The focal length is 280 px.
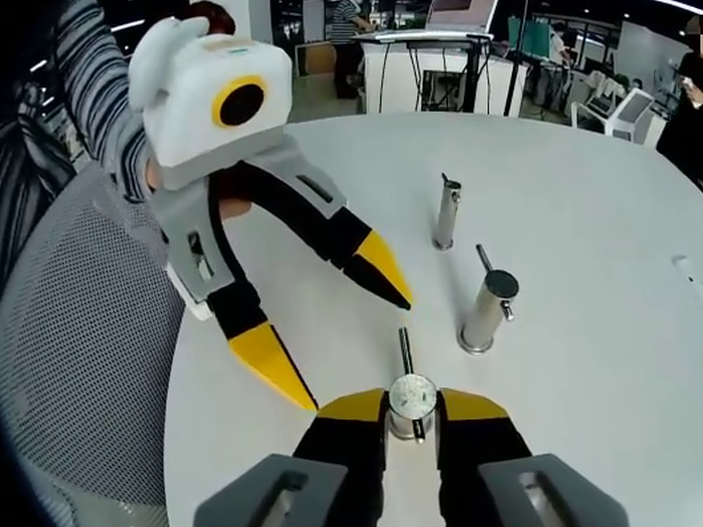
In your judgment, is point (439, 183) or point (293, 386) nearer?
point (293, 386)

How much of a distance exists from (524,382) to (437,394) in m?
0.091

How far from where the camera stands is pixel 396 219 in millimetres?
269

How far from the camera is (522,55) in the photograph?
111.7 cm

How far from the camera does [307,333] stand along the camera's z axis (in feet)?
0.644

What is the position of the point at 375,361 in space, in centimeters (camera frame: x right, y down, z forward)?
(1.4, 6.5, 17.7)

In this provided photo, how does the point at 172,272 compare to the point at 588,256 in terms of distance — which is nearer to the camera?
the point at 172,272

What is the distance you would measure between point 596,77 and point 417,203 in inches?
158.53

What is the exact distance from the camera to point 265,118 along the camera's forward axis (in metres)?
0.122

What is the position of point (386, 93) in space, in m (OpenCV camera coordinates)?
(0.206, -1.238, 1.768)

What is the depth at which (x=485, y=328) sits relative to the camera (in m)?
0.147

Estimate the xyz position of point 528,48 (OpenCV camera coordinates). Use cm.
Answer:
(98.1, -132.1, 105.6)

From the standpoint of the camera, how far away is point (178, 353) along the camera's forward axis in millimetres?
193

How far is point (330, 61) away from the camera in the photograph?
153.69 inches

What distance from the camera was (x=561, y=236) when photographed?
0.231 m

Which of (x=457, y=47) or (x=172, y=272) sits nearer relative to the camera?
(x=172, y=272)

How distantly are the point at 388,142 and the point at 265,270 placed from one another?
273 mm

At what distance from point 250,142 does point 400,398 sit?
0.465 ft

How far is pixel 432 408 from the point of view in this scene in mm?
98

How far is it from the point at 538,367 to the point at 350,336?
136 millimetres

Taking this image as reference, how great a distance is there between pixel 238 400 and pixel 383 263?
135mm

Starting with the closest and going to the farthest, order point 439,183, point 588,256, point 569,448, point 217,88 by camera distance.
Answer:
point 217,88 < point 569,448 < point 588,256 < point 439,183

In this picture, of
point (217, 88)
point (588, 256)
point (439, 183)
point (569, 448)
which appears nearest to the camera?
point (217, 88)
